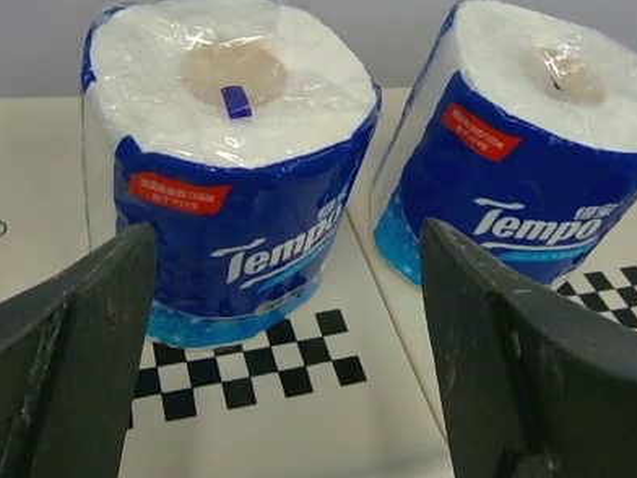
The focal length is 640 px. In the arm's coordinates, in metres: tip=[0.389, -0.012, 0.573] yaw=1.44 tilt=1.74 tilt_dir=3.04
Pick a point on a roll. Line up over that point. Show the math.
Roll: at (538, 126)
Spot straight below the gripper: (228, 474)
Error right in the picture ≈ 0.099 m
Error up in the picture ≈ 0.089 m
Picture right, in the arm's axes = (cos(yaw), sin(yaw)) = (cos(1.44), sin(1.44)) = (0.130, 0.991)
Picture up, in the arm's axes = (-sin(yaw), cos(yaw)) = (-0.991, 0.130)
Move = error right × picture right + error up × picture up = 0.099 × (0.130, 0.991) + 0.089 × (-0.991, 0.130) = (-0.075, 0.110) m
New position = tip + move = (0.389, -0.012) + (-0.075, 0.110) = (0.314, 0.098) m
Distance to move = √((-0.075)² + 0.110²) = 0.133 m
Lined up to begin with (within 0.02 m)? 0.133 ≥ 0.02, so no
